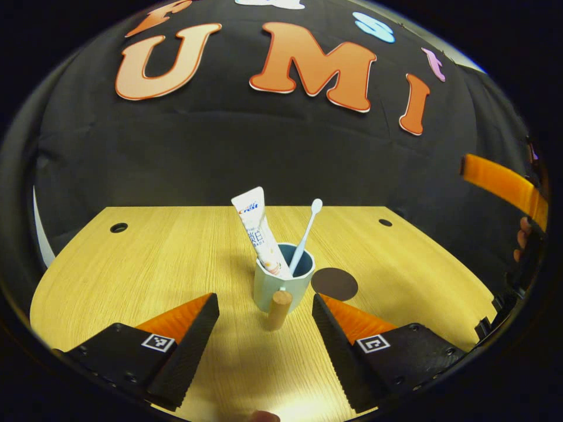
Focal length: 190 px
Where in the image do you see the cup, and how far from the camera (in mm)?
[282, 285], 212 mm
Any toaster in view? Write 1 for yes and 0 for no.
0
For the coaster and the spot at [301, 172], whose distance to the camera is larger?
the spot at [301, 172]
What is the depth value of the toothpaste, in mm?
219 mm
